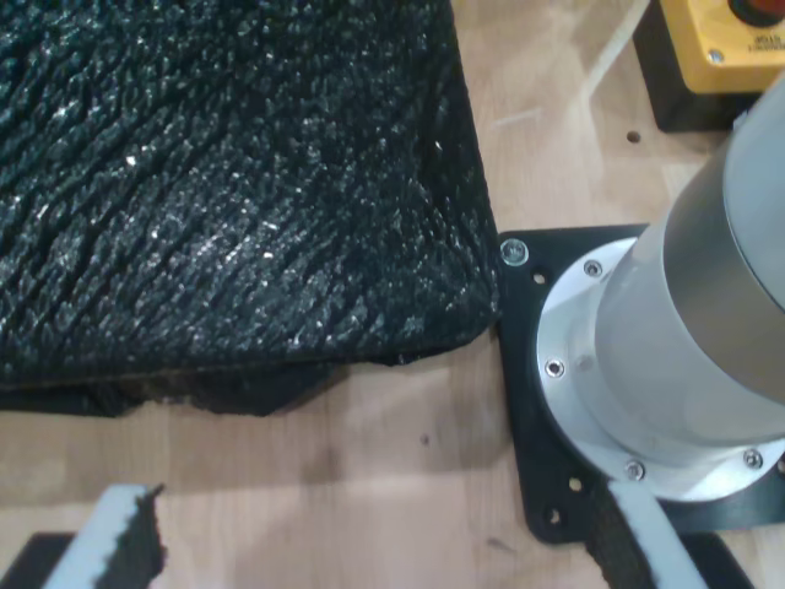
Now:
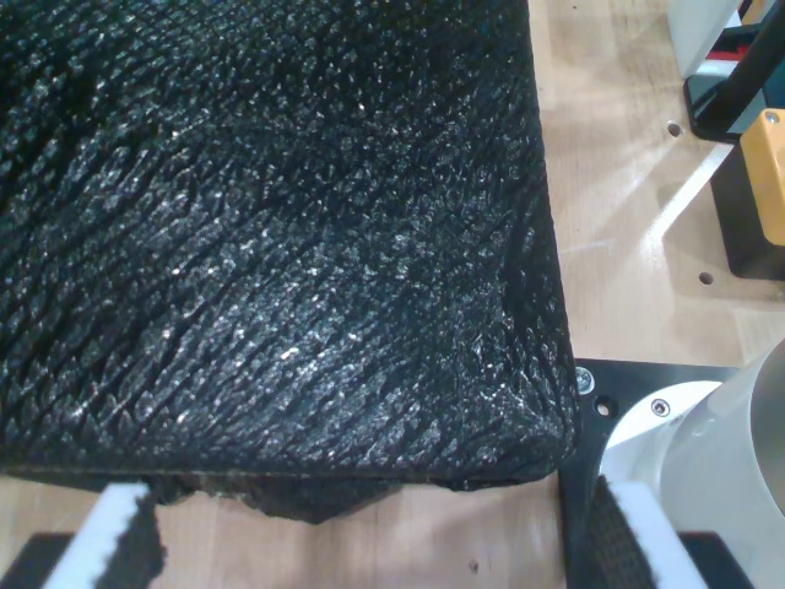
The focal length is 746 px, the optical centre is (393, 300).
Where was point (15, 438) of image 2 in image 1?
out of view
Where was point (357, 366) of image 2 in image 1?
[277, 254]
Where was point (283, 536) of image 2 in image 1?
[237, 434]
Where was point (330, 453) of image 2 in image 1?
[259, 341]
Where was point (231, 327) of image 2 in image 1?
[142, 228]
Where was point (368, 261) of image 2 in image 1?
[278, 148]
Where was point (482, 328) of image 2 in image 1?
[400, 203]
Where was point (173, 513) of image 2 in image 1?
[125, 426]
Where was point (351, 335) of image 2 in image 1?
[267, 224]
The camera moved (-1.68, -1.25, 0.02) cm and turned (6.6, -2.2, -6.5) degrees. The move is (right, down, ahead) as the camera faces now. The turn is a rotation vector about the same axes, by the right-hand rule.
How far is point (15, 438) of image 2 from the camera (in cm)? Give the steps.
Match in image 1: out of view, so can't triangulate
Estimated depth ≈ 23.5 cm
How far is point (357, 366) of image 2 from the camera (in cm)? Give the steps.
Match in image 1: (277, 254)
Lens distortion: small
With the camera's turn undone = (277, 254) rotated by (-6.6, 2.2, 6.5) degrees = (307, 329)
Shift in x = 307 − 357 = -50 px
Pixels from centre = 307 − 393 = -86 px
Depth = (focal length × move right − pixels from centre × move ahead) ÷ shift = (746 × (-1.68) − (-86) × 0.02) ÷ (-50) = (-1253.28 − (-1.72)) ÷ (-50) = -1251.56 ÷ (-50) = 25.0 cm
